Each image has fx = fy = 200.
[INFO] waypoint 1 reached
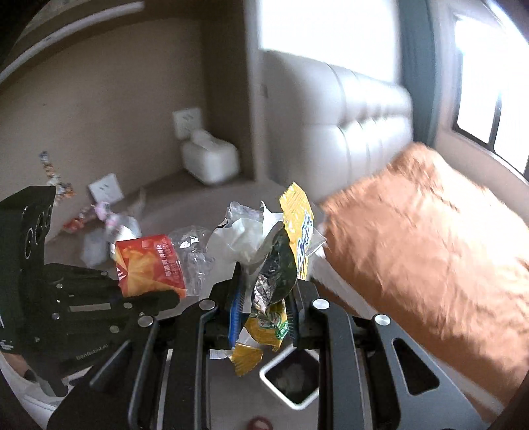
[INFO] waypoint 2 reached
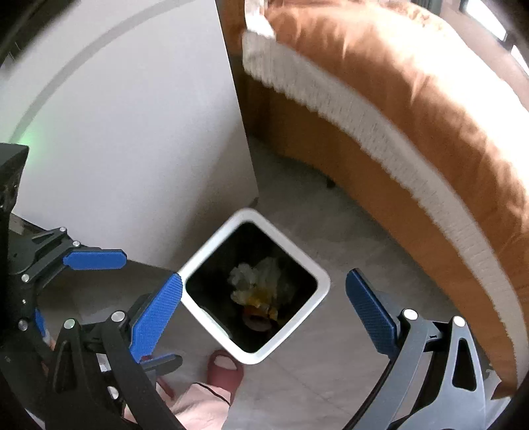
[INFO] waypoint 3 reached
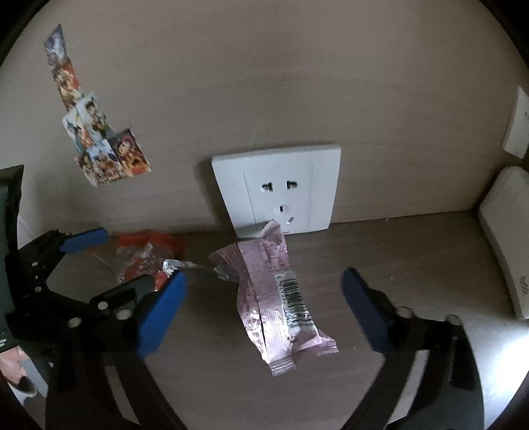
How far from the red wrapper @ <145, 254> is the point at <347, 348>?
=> ~181 millimeters
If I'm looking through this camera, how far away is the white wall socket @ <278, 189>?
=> ~142 millimeters
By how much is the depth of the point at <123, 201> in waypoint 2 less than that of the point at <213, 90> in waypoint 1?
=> 226 millimeters
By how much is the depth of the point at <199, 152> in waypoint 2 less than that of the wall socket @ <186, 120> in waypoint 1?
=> 212 millimeters
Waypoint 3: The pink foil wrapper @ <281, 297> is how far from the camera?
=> ~111 millimeters
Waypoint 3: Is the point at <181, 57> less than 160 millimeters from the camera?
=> Yep
